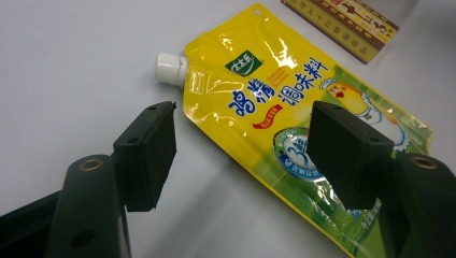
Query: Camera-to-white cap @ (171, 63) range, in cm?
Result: 15.8 centimetres
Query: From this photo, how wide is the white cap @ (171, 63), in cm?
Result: 2.1 centimetres
